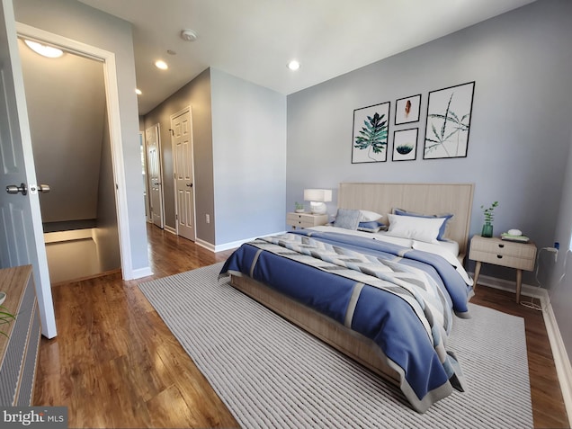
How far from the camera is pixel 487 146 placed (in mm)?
2382

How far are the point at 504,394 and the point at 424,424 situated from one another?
0.52m

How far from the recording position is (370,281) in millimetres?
1376

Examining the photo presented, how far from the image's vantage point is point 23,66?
7.62ft

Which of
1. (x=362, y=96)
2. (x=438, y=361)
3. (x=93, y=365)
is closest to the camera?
(x=438, y=361)

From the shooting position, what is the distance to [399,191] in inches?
118

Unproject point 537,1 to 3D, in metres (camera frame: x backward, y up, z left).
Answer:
(-2.06, 1.90, -2.24)

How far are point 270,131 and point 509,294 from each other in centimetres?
382

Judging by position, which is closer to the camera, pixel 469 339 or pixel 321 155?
pixel 469 339

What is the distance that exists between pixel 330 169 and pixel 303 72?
1.48 meters

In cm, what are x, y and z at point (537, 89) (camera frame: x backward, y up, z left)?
(-212, 115, -231)

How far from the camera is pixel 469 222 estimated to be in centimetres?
251

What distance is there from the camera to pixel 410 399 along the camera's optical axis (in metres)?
1.10

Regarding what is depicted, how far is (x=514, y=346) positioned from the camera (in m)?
1.54

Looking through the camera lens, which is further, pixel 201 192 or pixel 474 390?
pixel 201 192

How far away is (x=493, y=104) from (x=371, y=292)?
2458mm

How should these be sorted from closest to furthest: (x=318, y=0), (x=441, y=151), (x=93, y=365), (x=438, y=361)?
(x=438, y=361)
(x=93, y=365)
(x=318, y=0)
(x=441, y=151)

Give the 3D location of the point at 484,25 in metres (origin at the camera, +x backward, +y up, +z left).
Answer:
(-2.32, 1.90, -1.99)

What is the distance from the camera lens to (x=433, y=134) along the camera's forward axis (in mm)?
2689

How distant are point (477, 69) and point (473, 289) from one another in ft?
7.36

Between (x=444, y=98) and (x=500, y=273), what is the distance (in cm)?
198

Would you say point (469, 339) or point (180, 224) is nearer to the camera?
point (469, 339)

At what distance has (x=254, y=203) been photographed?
405cm
